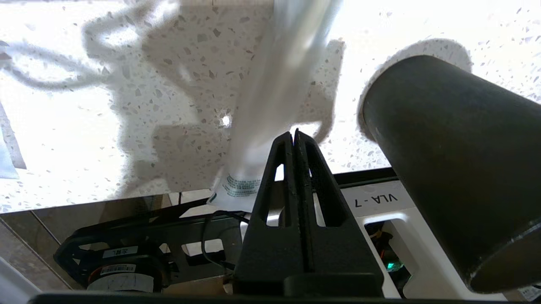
From the spot at (116, 96) to the white label located at (376, 199) it is 32.5 cm.
Relative to the camera, the white label located at (376, 199) sits at a depth of 36.6 cm.
Of the spot at (444, 174) and the spot at (35, 198), nearest the camera position is the spot at (444, 174).
